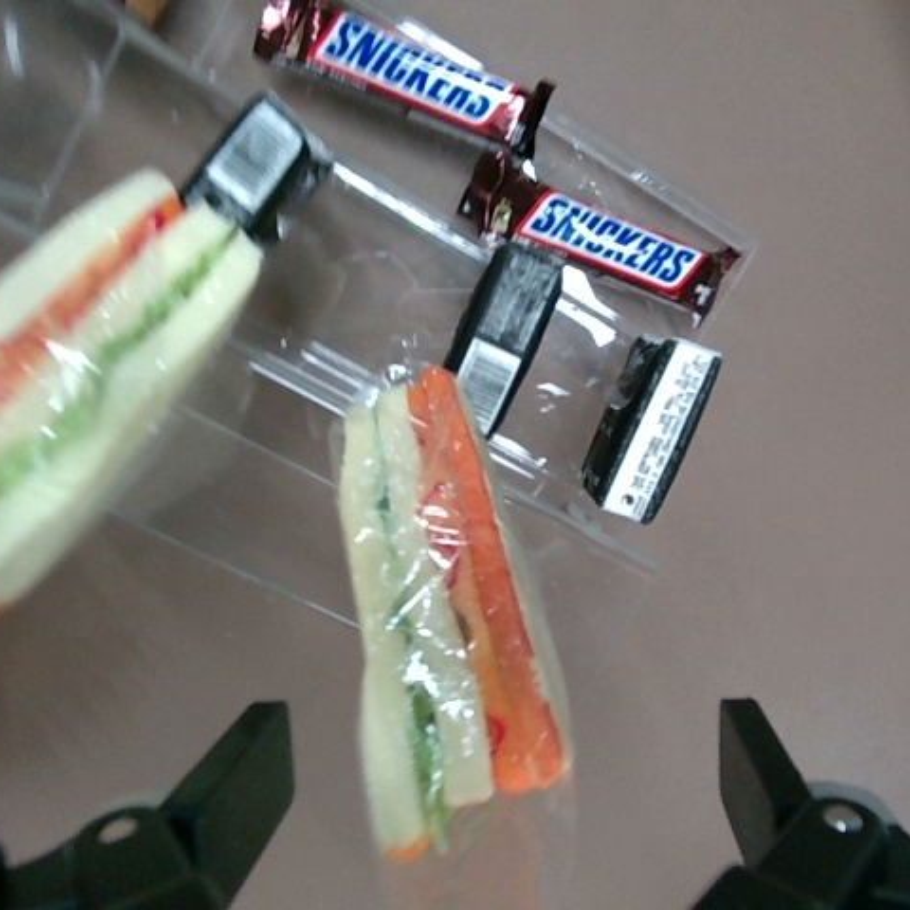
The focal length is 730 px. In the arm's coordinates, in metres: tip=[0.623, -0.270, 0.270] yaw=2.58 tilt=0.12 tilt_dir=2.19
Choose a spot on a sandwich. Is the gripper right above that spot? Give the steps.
Sandwich: pixel (446, 607)
Going straight down, the gripper lands at: (502, 606)
Offset right in the image: about -0.016 m
Offset up in the image: about -0.001 m
Image right, in the arm's axes = (cos(yaw), sin(yaw)) = (cos(2.58), sin(2.58)) = (-0.846, 0.533)
Image up, in the arm's axes = (-sin(yaw), cos(yaw)) = (-0.533, -0.846)
Move = offset right * image right + offset up * image up = -0.016 * (-0.846, 0.533) + (-0.001) * (-0.533, -0.846) = (0.014, -0.008) m
Goal = tip + move = (0.623, -0.270) + (0.014, -0.008) = (0.637, -0.278) m
Length of the move = sqrt(0.014^2 + (-0.008)^2) = 0.016 m
Lined up (within 0.02 m)? 0.016 < 0.02, so yes
